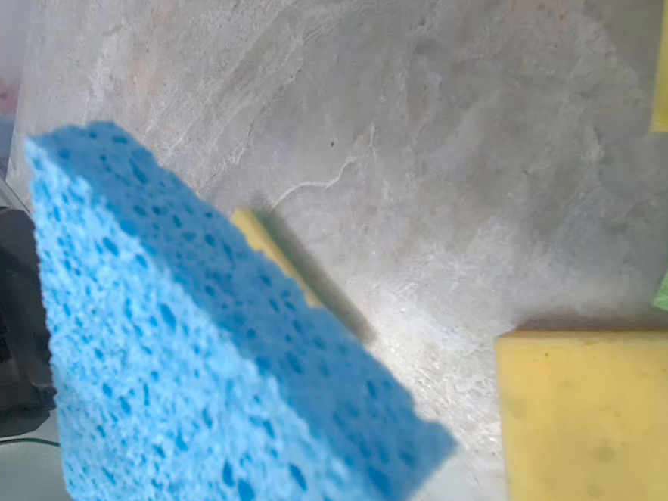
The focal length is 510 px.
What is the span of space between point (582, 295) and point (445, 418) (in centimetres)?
9.3

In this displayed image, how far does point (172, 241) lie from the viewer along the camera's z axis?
77mm

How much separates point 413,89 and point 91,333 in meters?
0.233

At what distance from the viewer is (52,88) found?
1.610 feet

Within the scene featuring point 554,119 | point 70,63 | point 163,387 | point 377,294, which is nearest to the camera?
point 163,387

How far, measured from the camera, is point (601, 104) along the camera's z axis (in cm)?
24.2

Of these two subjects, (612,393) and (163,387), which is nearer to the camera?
(163,387)

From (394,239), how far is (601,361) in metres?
0.117

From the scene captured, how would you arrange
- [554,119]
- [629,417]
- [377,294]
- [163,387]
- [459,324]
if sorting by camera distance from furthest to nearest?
[377,294] → [459,324] → [554,119] → [629,417] → [163,387]

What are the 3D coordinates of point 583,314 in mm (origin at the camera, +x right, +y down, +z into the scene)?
(112, 29, 247)

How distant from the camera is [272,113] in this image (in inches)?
13.44

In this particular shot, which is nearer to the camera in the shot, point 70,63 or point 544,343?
point 544,343

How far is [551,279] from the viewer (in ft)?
0.836

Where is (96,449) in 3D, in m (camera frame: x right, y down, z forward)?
(-0.060, 0.047, 0.117)

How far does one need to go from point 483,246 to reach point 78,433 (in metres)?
0.210

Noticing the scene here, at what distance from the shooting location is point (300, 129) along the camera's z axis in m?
0.329

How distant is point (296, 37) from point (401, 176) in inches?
4.37

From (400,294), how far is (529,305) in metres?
0.068

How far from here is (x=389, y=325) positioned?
0.300 metres

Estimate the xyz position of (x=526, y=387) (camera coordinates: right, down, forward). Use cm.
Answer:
(8.6, 6.0, 24.1)

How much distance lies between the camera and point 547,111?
0.832 ft

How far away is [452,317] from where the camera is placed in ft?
0.920

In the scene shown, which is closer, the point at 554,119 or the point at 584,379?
the point at 584,379
